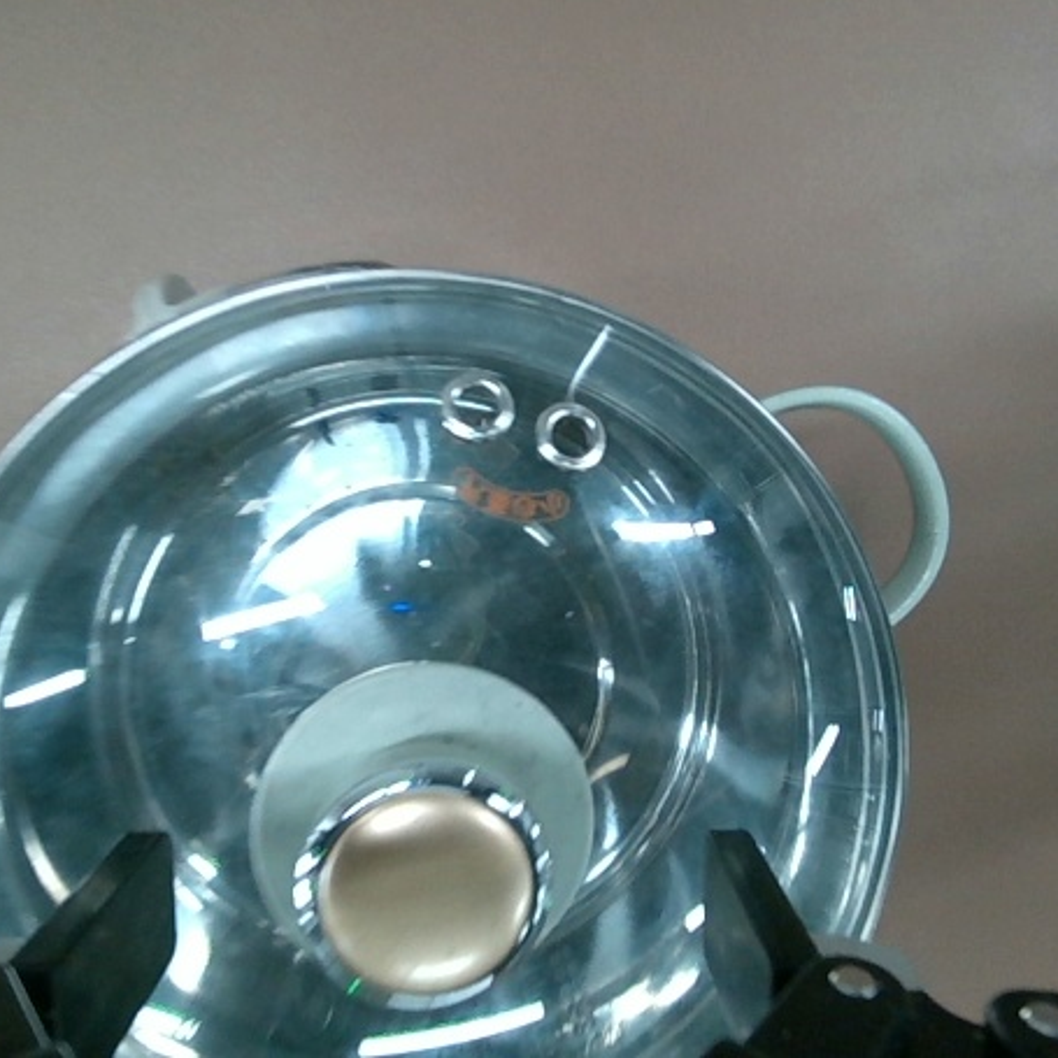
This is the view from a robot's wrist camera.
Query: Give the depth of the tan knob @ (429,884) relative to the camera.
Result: Approximately 0.159 m.
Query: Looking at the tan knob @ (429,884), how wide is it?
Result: Approximately 0.039 m.
